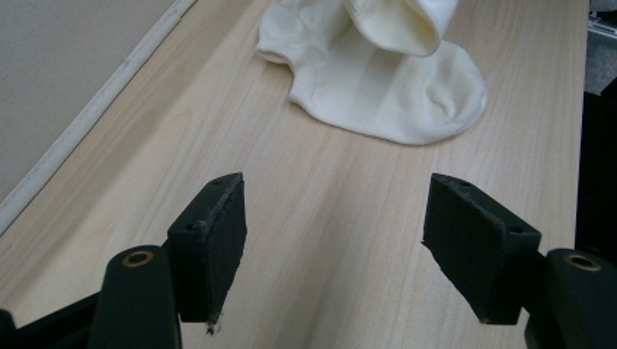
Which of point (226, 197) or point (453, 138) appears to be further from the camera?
point (453, 138)

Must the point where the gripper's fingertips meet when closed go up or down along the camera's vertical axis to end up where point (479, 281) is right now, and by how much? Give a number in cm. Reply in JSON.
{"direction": "down", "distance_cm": 1.8}

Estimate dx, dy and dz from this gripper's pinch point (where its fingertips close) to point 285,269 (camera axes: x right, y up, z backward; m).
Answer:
(-0.021, -0.042, -0.050)

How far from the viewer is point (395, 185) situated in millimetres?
183

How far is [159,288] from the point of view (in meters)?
0.06

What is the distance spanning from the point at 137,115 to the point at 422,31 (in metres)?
0.17

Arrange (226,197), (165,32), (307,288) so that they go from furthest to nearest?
(165,32), (307,288), (226,197)

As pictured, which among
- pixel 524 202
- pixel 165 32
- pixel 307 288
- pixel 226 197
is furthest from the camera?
pixel 165 32

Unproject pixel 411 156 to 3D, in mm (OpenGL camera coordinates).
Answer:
(62, 11, -190)

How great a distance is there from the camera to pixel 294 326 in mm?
153

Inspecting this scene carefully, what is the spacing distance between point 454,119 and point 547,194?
6.8 cm

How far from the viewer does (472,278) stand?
0.257 ft

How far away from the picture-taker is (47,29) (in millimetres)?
150

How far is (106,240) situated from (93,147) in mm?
58

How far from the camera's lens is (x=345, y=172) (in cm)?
18.5

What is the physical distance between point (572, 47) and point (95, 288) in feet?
1.12

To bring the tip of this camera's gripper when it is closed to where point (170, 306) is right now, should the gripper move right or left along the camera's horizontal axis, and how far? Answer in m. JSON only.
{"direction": "left", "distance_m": 0.033}

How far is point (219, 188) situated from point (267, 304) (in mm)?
91

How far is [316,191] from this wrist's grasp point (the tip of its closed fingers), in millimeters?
67

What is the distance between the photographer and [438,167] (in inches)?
7.39

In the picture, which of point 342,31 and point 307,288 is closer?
point 307,288

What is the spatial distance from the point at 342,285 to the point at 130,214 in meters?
0.12

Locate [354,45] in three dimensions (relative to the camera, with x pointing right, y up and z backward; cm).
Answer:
(3.2, 9.1, -22.1)

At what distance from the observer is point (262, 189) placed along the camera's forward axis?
0.18 meters

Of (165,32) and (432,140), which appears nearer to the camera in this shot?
(432,140)

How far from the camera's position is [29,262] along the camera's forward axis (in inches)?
6.32

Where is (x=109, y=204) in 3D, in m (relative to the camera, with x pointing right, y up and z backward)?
(-0.110, -0.016, -0.173)
